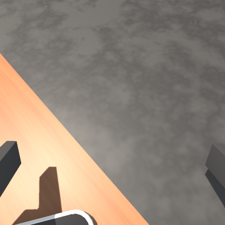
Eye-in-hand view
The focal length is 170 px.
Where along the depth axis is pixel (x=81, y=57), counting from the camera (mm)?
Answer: 168
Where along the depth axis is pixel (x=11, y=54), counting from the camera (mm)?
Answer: 170
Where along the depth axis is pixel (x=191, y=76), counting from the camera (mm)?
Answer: 157
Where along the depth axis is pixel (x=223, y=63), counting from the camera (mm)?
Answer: 165
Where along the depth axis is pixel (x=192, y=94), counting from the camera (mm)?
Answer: 146
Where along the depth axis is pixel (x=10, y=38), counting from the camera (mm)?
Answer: 184
